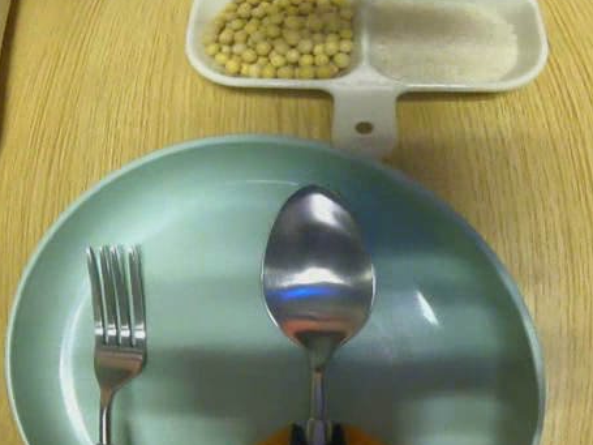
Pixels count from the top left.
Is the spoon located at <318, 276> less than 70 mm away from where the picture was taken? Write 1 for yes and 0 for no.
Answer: 0
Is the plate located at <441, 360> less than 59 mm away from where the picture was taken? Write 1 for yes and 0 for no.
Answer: 0
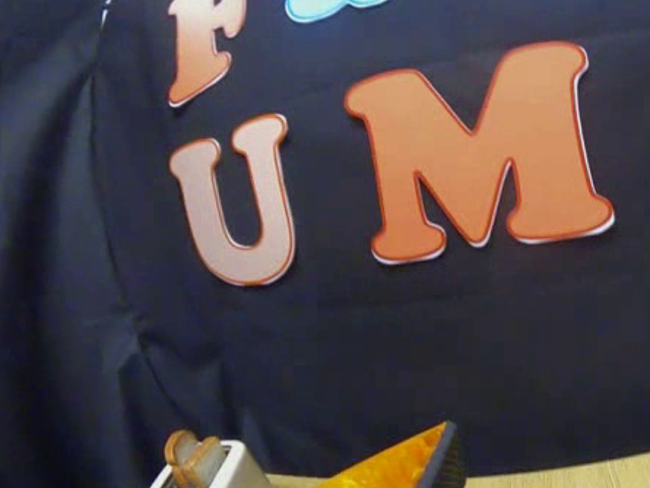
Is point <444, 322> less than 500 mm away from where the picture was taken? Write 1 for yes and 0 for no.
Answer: 0
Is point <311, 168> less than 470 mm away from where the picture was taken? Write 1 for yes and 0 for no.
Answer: 0
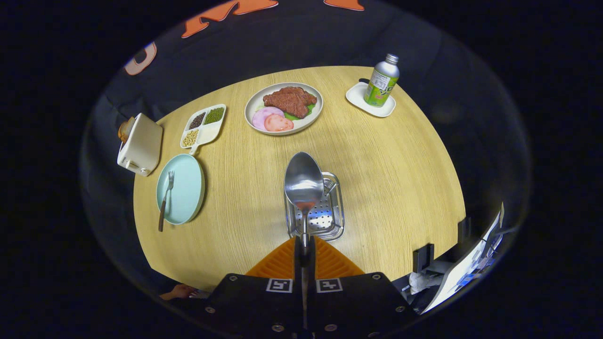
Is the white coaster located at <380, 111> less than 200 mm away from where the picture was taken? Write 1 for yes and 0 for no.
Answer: 0
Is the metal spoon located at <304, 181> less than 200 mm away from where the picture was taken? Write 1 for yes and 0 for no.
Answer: 1
